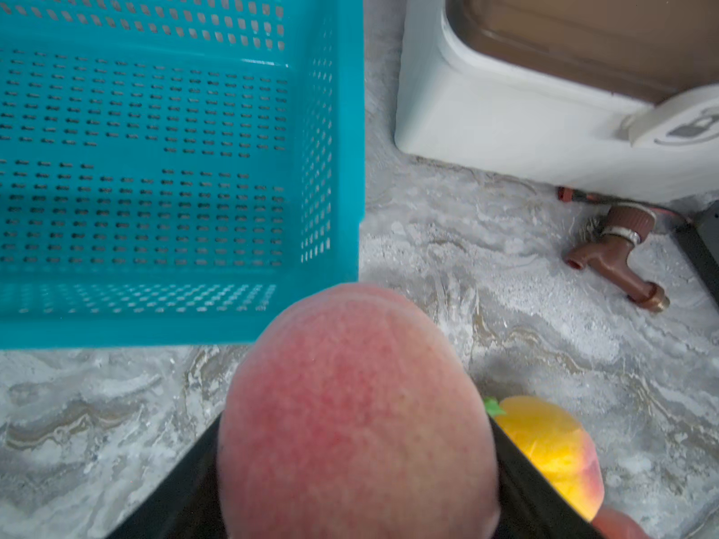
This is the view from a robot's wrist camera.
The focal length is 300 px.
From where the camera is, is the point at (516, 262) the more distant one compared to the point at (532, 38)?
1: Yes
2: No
1: Yes

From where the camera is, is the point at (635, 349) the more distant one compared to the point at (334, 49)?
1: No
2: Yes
2: Yes

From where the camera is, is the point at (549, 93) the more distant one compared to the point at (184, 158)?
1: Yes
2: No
2: No

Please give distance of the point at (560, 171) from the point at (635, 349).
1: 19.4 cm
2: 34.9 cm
1: 19.4 cm

